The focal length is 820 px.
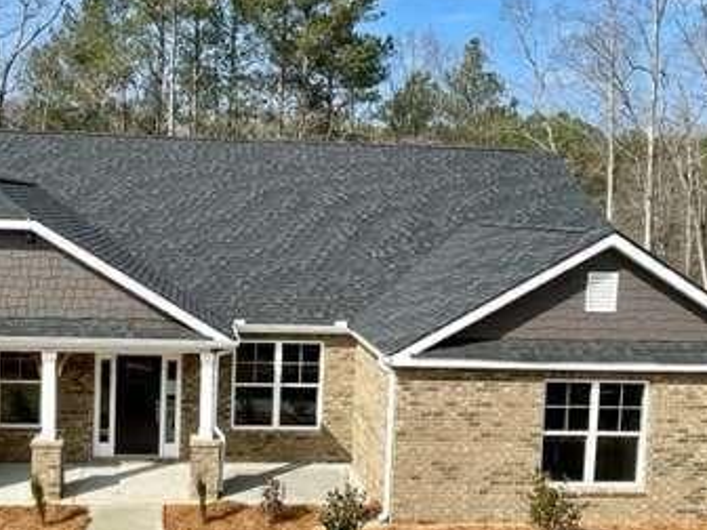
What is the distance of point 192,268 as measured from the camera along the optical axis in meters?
16.1

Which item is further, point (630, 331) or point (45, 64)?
point (45, 64)

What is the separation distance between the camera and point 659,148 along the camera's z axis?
42412 millimetres

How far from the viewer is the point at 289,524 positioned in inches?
471

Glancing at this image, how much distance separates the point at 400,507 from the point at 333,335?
4002 mm

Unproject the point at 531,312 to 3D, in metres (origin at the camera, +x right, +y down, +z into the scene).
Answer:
(2.61, 0.70, 12.62)

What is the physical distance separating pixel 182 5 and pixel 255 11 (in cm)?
314

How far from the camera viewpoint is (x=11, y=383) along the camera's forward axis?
46.1 feet

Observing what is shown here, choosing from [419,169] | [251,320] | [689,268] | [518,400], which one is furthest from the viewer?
[689,268]

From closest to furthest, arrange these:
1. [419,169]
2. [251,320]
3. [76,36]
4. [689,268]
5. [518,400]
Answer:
[518,400], [251,320], [419,169], [76,36], [689,268]

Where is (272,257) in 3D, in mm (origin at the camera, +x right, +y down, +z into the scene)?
(-1672, -153, 16682)

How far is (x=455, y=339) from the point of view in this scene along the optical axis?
482 inches

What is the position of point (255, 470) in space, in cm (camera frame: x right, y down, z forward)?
(-175, 363, 1448)

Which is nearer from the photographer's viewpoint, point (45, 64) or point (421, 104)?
point (45, 64)

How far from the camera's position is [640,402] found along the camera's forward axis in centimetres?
1283

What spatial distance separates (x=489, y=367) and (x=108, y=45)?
27433 millimetres

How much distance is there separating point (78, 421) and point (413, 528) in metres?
6.44

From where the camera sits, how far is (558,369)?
1221cm

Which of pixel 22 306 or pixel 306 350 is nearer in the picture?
pixel 22 306

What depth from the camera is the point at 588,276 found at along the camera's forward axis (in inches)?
503

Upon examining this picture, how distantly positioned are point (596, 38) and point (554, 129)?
1153 cm

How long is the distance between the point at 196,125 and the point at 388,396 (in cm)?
2676

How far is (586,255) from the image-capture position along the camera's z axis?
12.5 metres
